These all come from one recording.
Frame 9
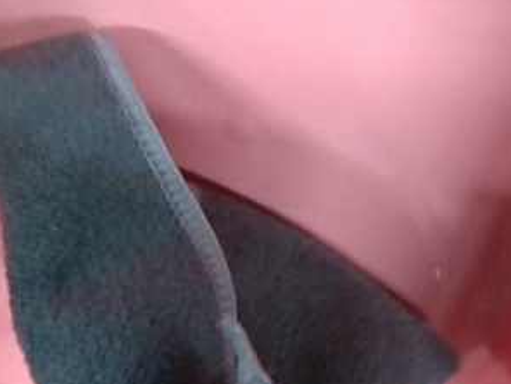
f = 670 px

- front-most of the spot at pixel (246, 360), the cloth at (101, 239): the spot at pixel (246, 360)
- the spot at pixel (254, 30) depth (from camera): 0.187 metres
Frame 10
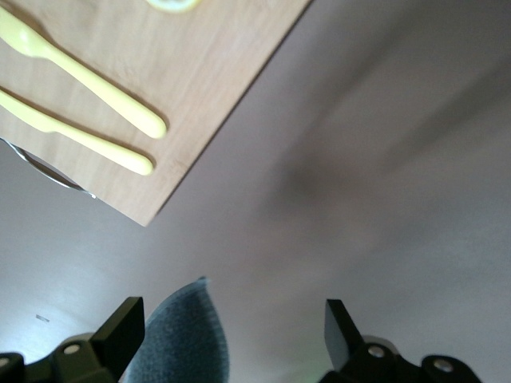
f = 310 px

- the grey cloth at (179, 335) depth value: 0.172 metres
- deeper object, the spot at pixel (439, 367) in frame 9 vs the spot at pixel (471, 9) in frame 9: the spot at pixel (439, 367) in frame 9
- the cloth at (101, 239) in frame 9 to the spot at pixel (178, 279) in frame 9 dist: 0.022 metres
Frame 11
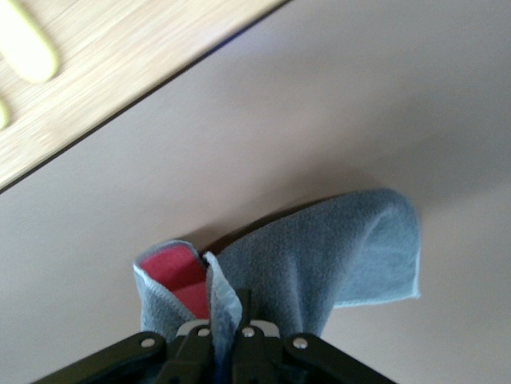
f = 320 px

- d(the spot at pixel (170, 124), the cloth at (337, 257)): 0.135 metres
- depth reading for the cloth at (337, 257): 0.191 metres
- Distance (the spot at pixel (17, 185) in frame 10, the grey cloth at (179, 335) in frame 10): 0.340 metres
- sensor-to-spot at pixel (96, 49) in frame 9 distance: 0.189 metres
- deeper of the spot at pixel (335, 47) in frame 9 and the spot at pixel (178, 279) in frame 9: the spot at pixel (335, 47) in frame 9
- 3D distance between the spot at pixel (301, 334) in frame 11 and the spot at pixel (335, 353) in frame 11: 0.013 metres
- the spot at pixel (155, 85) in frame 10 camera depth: 0.240 metres
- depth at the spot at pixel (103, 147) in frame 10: 0.283 metres
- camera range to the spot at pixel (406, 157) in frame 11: 0.215 metres
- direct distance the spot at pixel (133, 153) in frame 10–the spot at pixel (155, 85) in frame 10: 0.072 metres
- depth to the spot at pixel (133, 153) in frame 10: 0.283 metres
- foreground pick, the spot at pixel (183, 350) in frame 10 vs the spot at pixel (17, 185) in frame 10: the spot at pixel (183, 350) in frame 10
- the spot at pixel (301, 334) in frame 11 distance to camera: 0.113 metres
